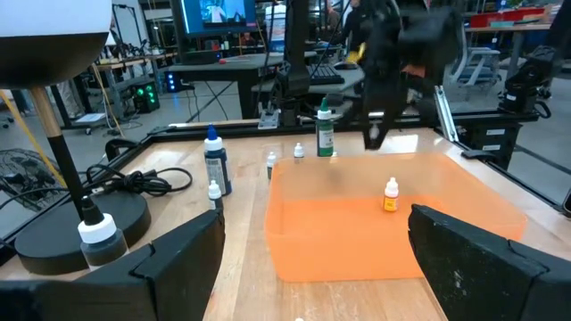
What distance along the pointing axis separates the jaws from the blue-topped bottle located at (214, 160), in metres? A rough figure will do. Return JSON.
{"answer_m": 0.33}
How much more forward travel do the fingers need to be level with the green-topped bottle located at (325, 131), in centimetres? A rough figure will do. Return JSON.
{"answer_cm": 42}
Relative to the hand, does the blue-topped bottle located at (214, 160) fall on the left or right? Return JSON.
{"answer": "left"}
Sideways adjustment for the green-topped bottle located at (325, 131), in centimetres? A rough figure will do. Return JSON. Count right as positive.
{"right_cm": 6}
